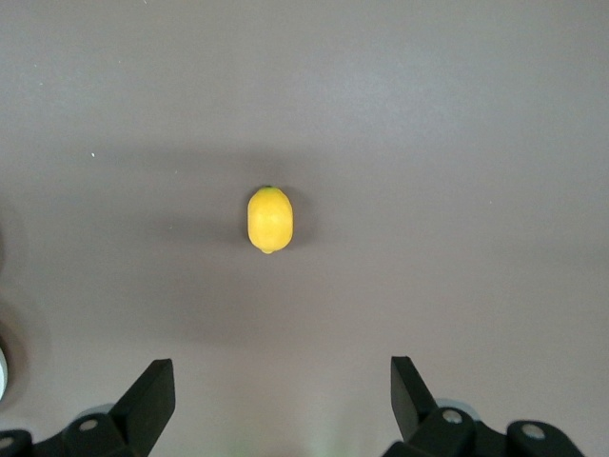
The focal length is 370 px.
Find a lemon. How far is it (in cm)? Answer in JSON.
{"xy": [269, 207], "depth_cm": 47.4}
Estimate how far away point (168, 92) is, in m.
0.489
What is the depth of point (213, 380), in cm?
61.4
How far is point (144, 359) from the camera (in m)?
0.607
